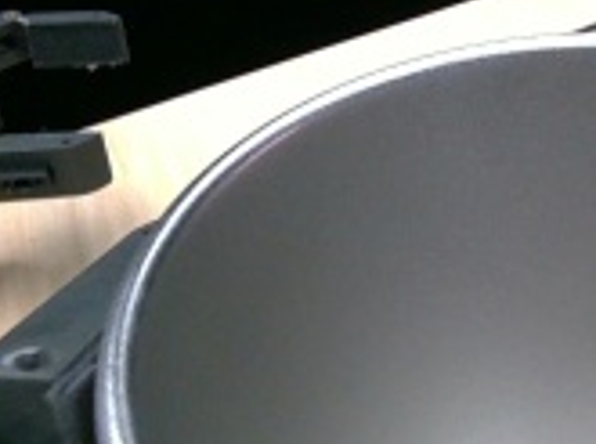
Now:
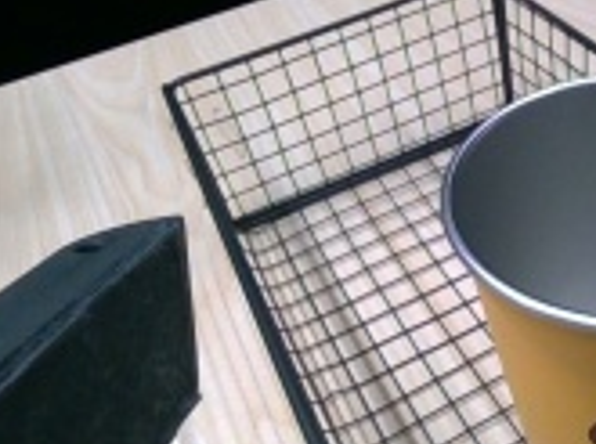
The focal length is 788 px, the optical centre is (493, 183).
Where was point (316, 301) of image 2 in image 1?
hidden
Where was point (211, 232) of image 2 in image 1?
hidden
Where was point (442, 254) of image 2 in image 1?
out of view
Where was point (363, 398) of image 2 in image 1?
hidden
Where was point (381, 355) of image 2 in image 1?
hidden
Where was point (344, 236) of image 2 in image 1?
hidden
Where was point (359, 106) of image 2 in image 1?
hidden
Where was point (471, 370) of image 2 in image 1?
out of view
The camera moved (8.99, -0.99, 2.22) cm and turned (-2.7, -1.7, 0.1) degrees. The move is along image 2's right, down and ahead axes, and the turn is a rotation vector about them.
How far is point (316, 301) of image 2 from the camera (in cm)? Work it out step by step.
In image 1: hidden, so can't triangulate
Estimated depth: about 31.2 cm
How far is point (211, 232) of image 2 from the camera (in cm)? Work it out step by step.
In image 1: hidden, so can't triangulate
Estimated depth: about 35.2 cm
